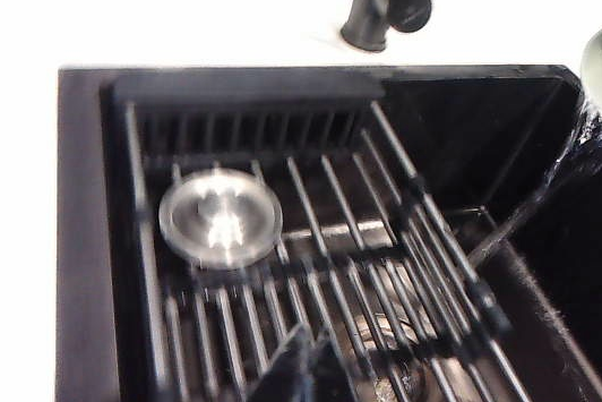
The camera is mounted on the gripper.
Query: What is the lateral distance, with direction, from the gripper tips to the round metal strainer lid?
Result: Left by 0.096 m
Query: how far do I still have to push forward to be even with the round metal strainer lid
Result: Roughly 0.230 m
